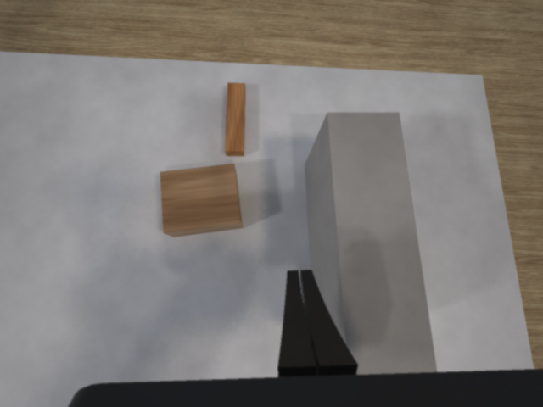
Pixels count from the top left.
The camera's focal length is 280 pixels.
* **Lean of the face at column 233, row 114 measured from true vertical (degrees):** 90 degrees
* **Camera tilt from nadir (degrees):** 14 degrees
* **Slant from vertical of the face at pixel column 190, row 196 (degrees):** 90 degrees
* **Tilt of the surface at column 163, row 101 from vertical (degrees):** 90 degrees
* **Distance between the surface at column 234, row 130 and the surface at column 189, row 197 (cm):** 8.3 centimeters
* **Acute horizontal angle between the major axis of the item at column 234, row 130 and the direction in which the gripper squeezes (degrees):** 88 degrees
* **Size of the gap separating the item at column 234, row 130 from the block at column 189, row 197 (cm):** 1.9 centimeters
